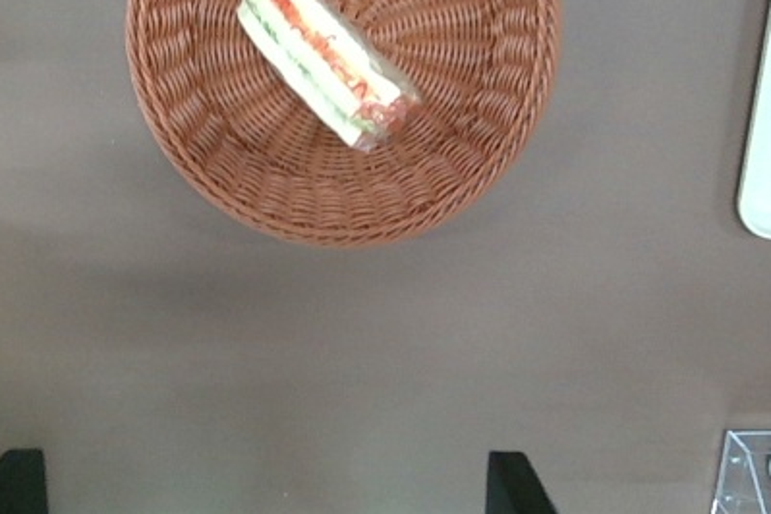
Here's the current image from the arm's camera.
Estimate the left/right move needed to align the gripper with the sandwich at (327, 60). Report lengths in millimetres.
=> 14 mm to the right or so.
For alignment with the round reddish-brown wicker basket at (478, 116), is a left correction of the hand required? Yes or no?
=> no
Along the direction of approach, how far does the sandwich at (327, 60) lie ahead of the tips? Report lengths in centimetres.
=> 33.0 cm from the fingertips.
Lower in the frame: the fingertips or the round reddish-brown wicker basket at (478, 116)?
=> The fingertips are lower in the frame.
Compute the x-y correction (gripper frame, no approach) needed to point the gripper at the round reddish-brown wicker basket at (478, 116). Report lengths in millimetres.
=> You'd move 127 mm to the right and 64 mm up.
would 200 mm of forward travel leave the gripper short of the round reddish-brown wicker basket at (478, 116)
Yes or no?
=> yes
